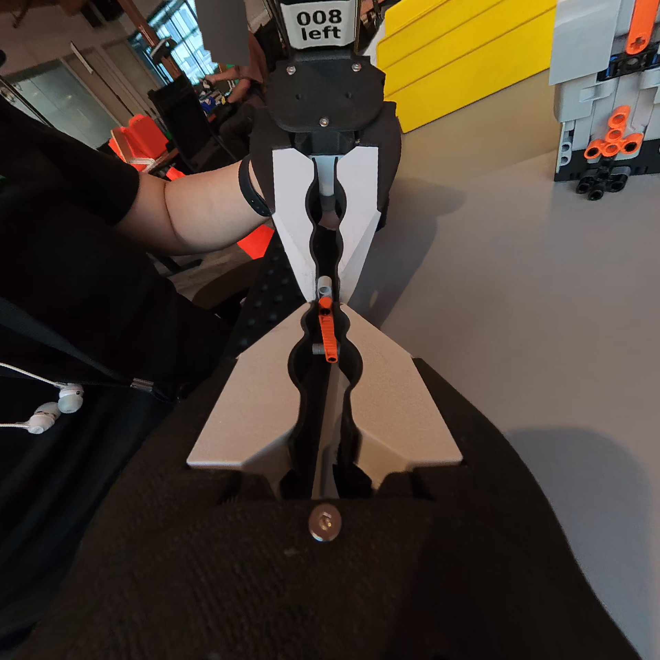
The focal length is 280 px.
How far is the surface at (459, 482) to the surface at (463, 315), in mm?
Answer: 136 millimeters
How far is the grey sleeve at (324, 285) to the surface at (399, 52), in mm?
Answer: 335 millimeters
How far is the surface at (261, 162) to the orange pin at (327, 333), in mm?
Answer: 112 millimeters
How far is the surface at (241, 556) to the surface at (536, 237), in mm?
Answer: 230 millimeters
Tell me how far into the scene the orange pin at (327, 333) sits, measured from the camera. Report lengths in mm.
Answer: 149 millimeters
